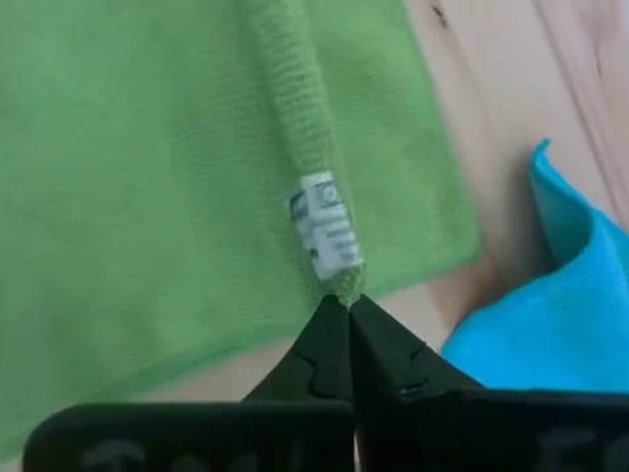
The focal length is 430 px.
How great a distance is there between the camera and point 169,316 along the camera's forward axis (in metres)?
0.147

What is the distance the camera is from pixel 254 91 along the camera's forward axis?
0.520 feet

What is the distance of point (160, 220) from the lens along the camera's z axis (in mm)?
147

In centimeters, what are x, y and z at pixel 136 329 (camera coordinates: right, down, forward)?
(-6.1, 3.2, 14.3)

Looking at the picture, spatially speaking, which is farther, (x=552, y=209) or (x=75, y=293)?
(x=552, y=209)

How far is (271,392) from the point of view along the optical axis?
2.35 inches

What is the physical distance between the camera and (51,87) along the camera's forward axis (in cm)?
13.6

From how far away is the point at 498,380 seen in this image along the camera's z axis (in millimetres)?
179

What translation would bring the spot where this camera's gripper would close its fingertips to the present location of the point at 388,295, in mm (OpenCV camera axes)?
(25, 5, 66)

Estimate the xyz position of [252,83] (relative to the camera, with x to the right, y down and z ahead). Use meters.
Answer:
(-0.023, -0.057, 0.158)

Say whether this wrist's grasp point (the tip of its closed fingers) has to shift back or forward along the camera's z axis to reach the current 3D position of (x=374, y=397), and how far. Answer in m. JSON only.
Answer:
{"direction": "back", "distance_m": 0.034}

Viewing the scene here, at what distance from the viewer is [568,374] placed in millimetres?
179

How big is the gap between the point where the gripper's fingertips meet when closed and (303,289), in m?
0.054

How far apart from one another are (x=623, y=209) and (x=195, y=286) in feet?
0.692

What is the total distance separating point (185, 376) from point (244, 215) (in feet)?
0.201

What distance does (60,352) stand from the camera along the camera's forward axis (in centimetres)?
13.5

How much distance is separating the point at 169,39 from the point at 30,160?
0.063 m

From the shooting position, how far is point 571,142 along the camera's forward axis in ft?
0.693

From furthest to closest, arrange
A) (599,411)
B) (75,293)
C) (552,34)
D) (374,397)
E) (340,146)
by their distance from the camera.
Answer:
(552,34) → (340,146) → (75,293) → (374,397) → (599,411)

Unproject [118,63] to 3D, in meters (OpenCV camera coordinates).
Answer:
(-0.068, -0.059, 0.143)

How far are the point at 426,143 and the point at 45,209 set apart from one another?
148 millimetres

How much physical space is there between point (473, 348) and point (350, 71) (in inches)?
4.89

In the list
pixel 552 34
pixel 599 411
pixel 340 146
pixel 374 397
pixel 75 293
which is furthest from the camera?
pixel 552 34

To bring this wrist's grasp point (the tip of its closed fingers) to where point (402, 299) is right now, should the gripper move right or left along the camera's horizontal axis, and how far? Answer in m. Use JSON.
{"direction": "right", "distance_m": 0.031}

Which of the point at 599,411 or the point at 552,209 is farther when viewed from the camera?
the point at 552,209

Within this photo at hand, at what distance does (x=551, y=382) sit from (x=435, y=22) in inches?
6.36

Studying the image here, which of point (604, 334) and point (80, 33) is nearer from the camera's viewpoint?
point (80, 33)
